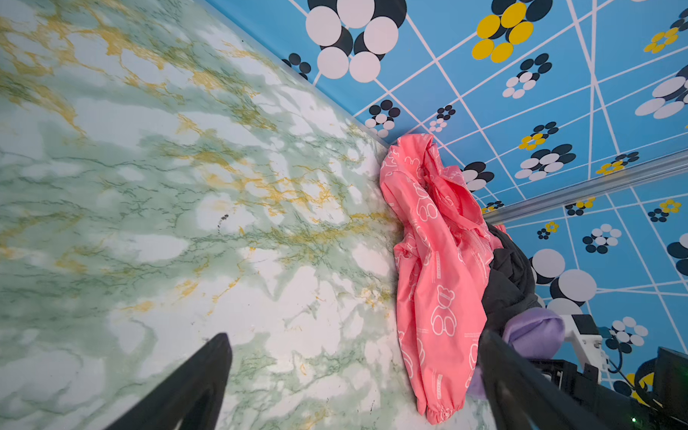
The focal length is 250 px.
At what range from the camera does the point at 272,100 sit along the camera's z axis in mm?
366

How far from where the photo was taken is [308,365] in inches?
11.70

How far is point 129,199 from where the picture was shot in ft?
0.749

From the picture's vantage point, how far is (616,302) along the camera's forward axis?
1.977ft

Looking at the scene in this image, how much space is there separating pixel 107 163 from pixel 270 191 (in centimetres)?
15.0

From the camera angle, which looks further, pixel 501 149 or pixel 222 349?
pixel 501 149

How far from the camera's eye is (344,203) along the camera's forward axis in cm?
41.2

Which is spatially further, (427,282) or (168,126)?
(427,282)

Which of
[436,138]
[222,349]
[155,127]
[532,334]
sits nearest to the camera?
[222,349]

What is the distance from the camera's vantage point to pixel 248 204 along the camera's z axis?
300 mm

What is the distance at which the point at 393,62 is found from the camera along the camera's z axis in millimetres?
427

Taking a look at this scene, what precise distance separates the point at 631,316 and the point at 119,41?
3.372ft

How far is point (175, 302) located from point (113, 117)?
166mm

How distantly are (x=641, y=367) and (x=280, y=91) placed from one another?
2.998 feet

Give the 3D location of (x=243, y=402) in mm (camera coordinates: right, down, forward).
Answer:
(-91, 160, 247)

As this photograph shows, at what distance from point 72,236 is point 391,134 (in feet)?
1.722

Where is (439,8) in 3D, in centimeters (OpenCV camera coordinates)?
(14.0, -28.5, 35.3)

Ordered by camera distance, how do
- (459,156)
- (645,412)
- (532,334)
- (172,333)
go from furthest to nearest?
(459,156) > (532,334) > (645,412) > (172,333)

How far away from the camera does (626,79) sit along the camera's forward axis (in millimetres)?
424

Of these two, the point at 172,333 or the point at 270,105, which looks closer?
the point at 172,333

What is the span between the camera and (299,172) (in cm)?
36.5

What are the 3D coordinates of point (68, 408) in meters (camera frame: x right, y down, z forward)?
(-0.179, 0.117, 0.181)

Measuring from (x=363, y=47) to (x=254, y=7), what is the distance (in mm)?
172
